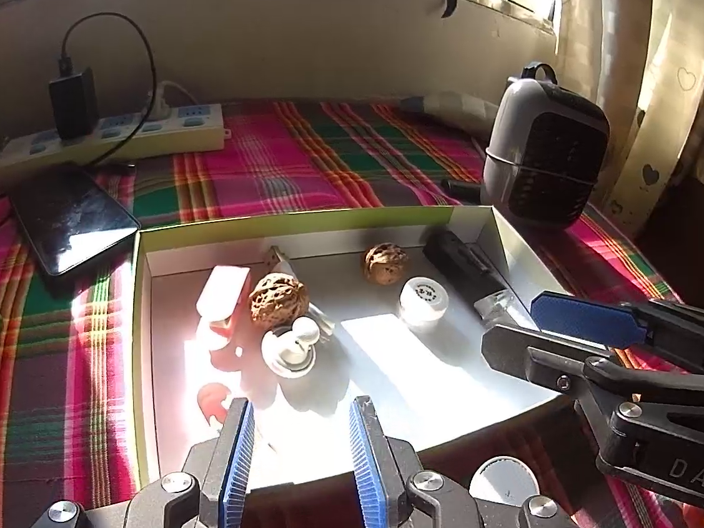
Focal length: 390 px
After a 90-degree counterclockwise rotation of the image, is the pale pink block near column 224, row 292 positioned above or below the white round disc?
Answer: below
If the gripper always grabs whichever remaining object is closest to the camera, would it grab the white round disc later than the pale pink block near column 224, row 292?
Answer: no
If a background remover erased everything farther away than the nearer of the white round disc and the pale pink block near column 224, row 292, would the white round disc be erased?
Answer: no
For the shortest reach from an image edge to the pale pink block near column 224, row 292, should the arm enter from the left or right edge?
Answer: left
